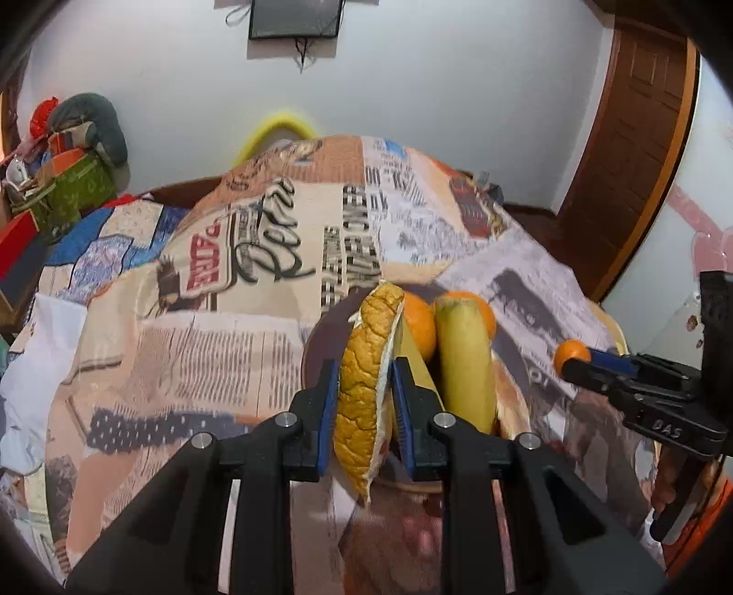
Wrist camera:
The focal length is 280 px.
Checking: how far is the spot at (548, 329) from the spot at (403, 143)? (in inches)
56.4 in.
From the camera's point of view, is the spot at (350, 274) more than 6 in away?
Yep.
Checking: how far is the spot at (320, 276) from my camera right now? (in inches)
11.8 in.
